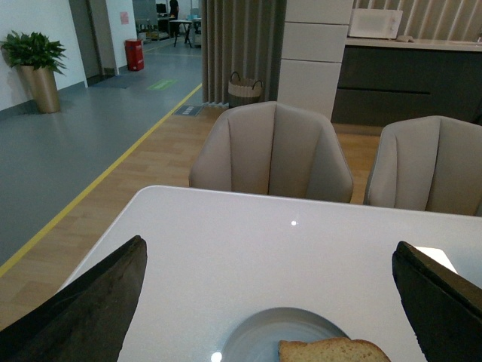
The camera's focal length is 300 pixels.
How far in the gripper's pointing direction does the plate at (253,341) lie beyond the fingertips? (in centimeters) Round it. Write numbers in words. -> Nineteen centimetres
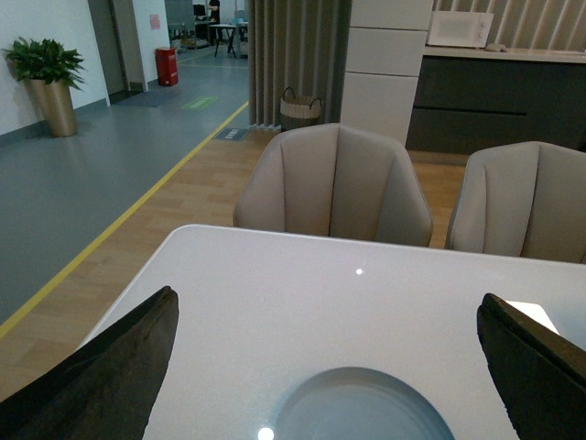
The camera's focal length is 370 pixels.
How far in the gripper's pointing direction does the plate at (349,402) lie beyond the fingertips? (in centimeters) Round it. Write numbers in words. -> Twenty centimetres
